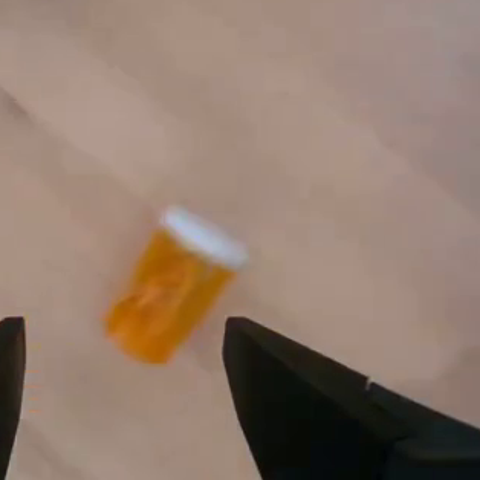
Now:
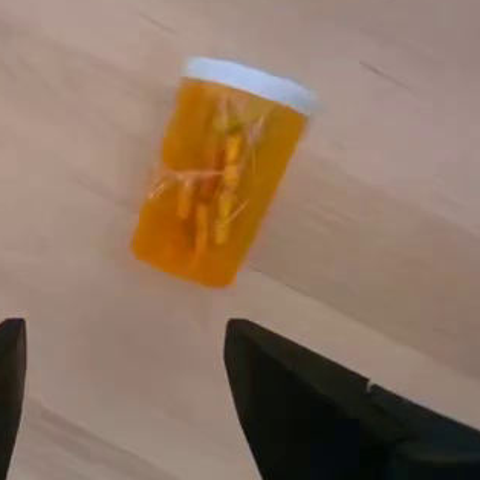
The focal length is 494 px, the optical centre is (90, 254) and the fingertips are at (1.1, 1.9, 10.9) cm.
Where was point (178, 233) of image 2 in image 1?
[135, 322]
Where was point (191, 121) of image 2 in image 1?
[160, 255]
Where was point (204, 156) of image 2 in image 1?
[163, 279]
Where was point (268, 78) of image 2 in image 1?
[216, 242]
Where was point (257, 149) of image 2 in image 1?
[198, 286]
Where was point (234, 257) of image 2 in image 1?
[169, 348]
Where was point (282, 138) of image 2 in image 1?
[215, 283]
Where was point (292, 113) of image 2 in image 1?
[224, 269]
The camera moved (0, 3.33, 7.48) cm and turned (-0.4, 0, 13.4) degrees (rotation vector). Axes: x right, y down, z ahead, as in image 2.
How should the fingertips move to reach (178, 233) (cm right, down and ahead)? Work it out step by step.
Match in image 1: (135, 322)
Lens distortion: small
With the camera's turn undone = (135, 322) rotated by (0.4, 0, -13.4) degrees = (149, 306)
Disparity in y = 306 - 233 = 73 px
Pixels from centre = 306 - 254 = 52 px
Depth = (focal length * move down - pixels from centre * move ahead) / disparity = (494 * 3.33 - 52 * 7.48) / 73 = (1645.02 - 388.96) / 73 = 1256.06 / 73 = 17.2 cm
Right of the camera = (x - centre x) * depth / focal length = (178 - 90) * 17.2 / 494 = 3.1 cm
Down from the camera = (y - centre y) * depth / focal length = (233 - 254) * 17.2 / 494 = -0.7 cm
Offset = (right, down, depth) - fingertips = (3.1, -0.7, 17.2) - (1.1, 1.9, 10.9) = (2.0, -2.6, 6.3) cm
Is that point where the fingertips would close? no
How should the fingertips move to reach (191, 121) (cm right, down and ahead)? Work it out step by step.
Match in image 1: (160, 255)
Lens distortion: small
With the camera's turn undone = (160, 255) rotated by (0.4, 0, -13.4) degrees = (158, 235)
Disparity in y = 235 - 121 = 114 px
Pixels from centre = 235 - 254 = -19 px
Depth = (focal length * move down - pixels from centre * move ahead) / disparity = (494 * 3.33 - (-19) * 7.48) / 114 = (1645.02 - (-142.12)) / 114 = 1787.14 / 114 = 15.7 cm
Right of the camera = (x - centre x) * depth / focal length = (191 - 90) * 15.7 / 494 = 3.2 cm
Down from the camera = (y - centre y) * depth / focal length = (121 - 254) * 15.7 / 494 = -4.2 cm
Offset = (right, down, depth) - fingertips = (3.2, -4.2, 15.7) - (1.1, 1.9, 10.9) = (2.1, -6.1, 4.8) cm
Is that point where the fingertips would close? no
